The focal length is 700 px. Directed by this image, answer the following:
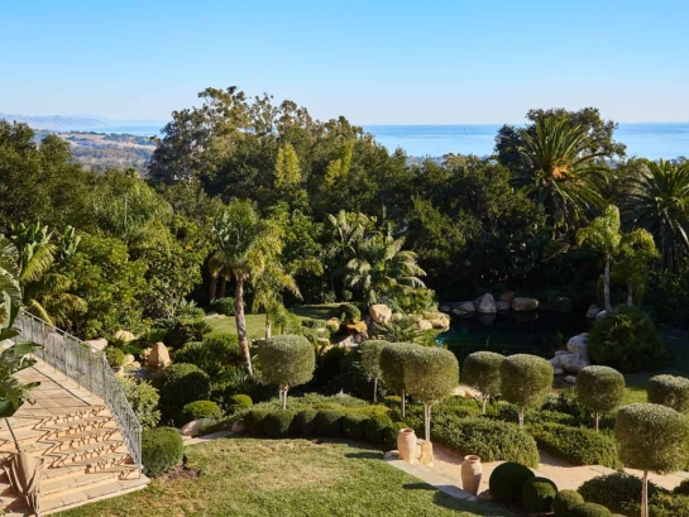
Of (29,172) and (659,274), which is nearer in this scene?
(29,172)

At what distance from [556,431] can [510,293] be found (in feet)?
70.8

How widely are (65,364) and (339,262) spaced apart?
21.1m

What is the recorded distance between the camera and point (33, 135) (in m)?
27.8

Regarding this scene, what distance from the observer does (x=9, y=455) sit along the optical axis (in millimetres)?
12161

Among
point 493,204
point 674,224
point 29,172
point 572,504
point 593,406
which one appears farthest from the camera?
point 493,204

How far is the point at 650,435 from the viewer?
1200 centimetres

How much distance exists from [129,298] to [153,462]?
40.2ft

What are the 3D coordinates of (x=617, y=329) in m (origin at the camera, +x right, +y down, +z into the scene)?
(10.19, 2.64, 26.06)

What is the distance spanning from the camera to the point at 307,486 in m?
13.0

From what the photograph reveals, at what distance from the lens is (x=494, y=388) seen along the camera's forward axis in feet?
58.6

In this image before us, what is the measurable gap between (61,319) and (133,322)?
3.54m

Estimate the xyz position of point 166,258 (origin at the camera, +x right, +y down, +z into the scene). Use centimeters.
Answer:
(-723, 0, 2879)

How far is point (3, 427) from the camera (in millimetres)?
13161

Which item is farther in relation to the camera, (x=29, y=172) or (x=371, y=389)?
(x=29, y=172)

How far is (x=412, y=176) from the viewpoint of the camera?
41596mm

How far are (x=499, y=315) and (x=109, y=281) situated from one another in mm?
20857

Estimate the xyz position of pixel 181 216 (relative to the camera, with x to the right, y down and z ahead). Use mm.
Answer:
(-7507, -1923, 32676)

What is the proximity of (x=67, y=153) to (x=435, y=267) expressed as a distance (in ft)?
63.2

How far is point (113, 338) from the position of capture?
966 inches

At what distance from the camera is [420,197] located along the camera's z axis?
39.1m

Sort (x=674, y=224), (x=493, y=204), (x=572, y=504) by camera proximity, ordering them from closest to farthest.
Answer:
(x=572, y=504) → (x=674, y=224) → (x=493, y=204)

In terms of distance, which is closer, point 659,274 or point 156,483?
point 156,483
